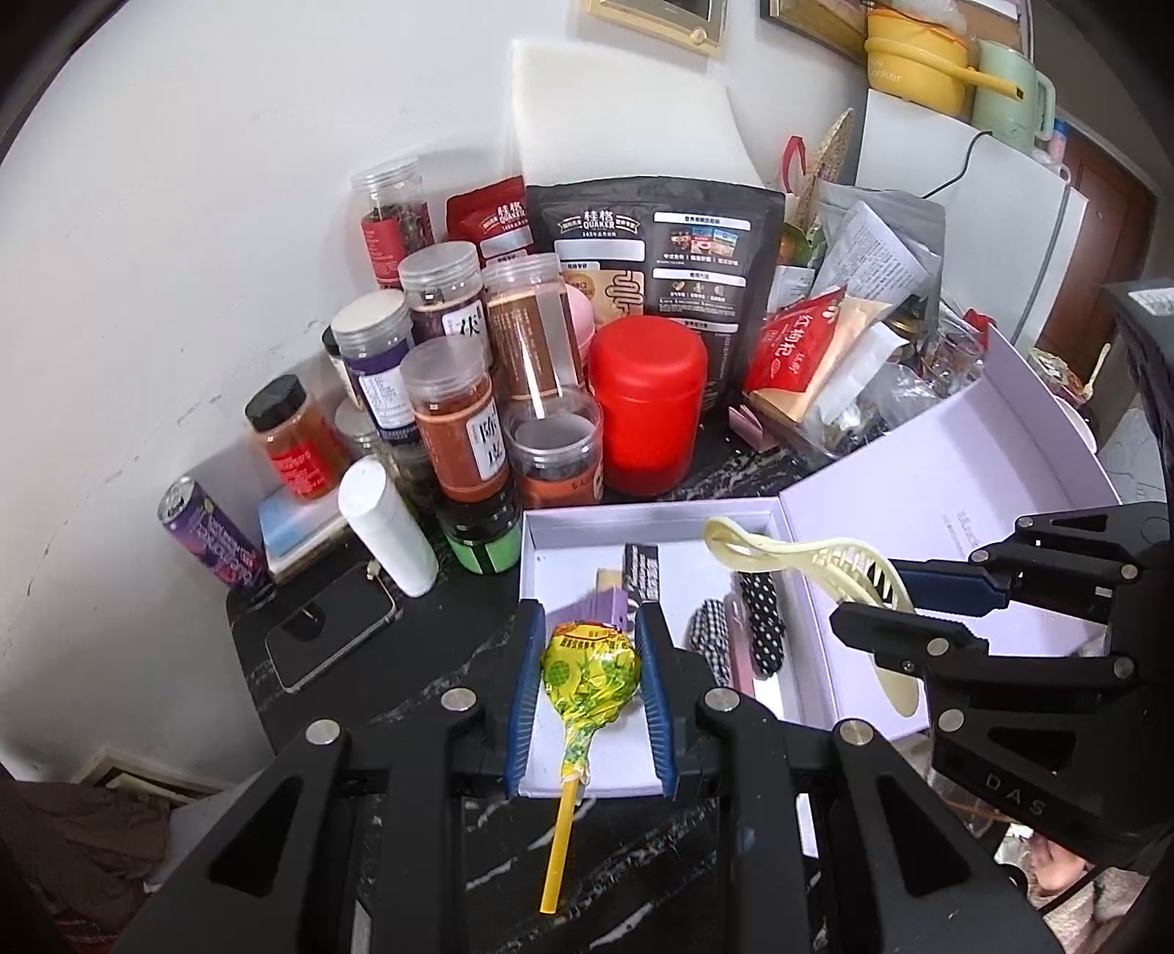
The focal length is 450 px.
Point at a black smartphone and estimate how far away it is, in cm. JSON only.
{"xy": [332, 635], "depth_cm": 35.6}
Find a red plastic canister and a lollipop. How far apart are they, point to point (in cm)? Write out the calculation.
Red plastic canister: at (648, 404), depth ≈ 35.0 cm
Lollipop: at (588, 672), depth ≈ 10.1 cm
Difference across the image ≈ 12.4 cm
Depth difference = 35.0 − 10.1 = 24.9 cm
Distance = √(difference across the image² + depth difference²) = √(12.4² + 24.9²) = 27.8 cm
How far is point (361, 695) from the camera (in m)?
0.327
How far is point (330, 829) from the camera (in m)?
0.046
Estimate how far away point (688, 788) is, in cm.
6.4
